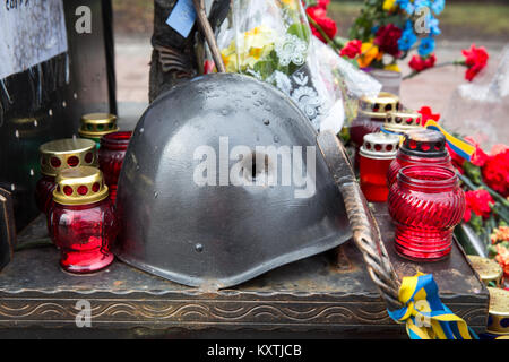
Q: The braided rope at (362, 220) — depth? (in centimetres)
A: 89.2 centimetres
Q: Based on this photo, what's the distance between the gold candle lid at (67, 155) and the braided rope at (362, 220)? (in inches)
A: 15.8 inches
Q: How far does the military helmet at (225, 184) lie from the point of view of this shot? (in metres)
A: 0.940 metres
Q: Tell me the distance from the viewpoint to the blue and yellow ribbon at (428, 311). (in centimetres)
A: 86.8 centimetres
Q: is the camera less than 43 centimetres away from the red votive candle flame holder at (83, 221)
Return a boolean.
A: False
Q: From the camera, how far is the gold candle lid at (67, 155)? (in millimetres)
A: 1074 millimetres
